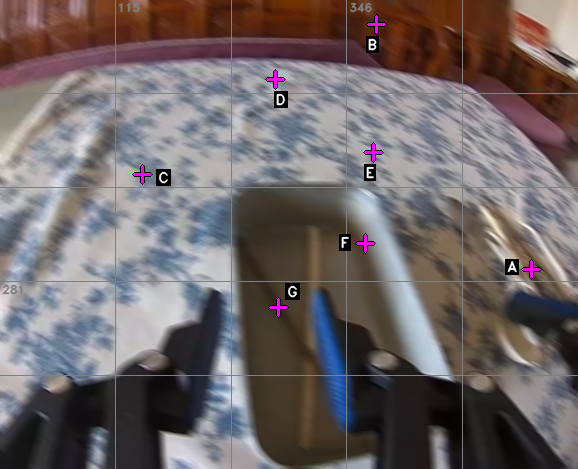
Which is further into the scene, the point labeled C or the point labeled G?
point labeled C
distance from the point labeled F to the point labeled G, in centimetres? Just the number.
10.3
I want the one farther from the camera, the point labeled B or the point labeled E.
point labeled B
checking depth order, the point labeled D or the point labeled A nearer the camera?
point labeled A
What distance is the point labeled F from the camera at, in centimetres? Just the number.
29.7
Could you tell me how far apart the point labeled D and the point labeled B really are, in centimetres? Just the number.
84.1
